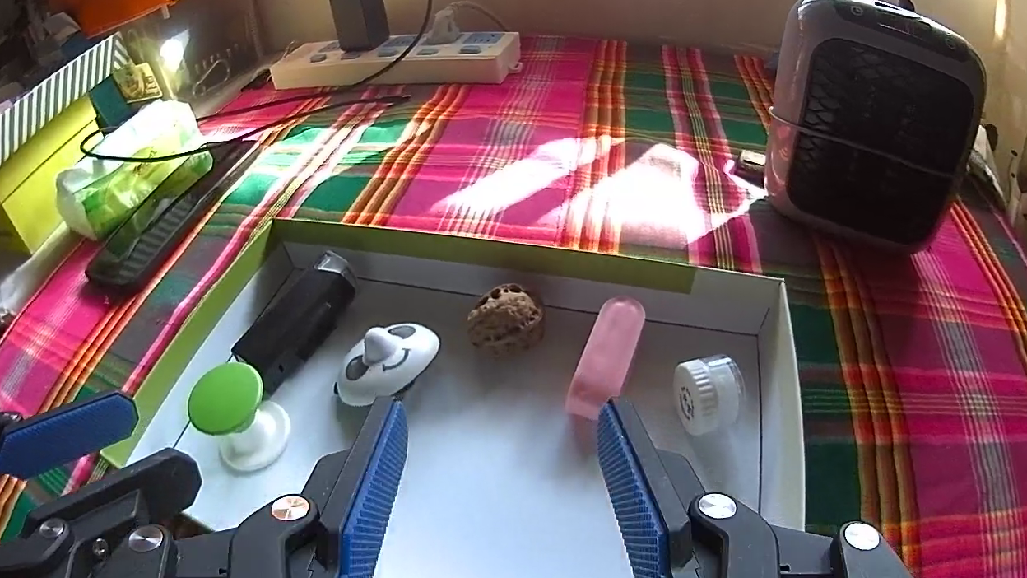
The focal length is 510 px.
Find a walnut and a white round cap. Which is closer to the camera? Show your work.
Walnut: at (508, 314), depth ≈ 19.1 cm
White round cap: at (708, 385), depth ≈ 15.9 cm
Compare the depths: 15.9 < 19.1
Closer to the camera: white round cap
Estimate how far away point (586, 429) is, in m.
0.18
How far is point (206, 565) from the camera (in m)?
0.06
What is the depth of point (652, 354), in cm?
20.1
